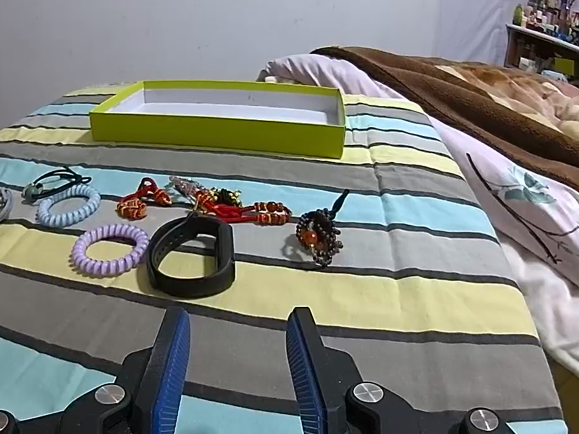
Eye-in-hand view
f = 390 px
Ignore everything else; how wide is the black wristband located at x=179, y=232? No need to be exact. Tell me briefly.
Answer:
The black wristband located at x=179, y=232: about 54 millimetres.
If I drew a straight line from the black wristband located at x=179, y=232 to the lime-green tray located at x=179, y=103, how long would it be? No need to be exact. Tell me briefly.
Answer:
Around 326 millimetres, point to point.
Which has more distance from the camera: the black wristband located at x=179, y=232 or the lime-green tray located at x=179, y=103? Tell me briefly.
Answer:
The lime-green tray is further away.
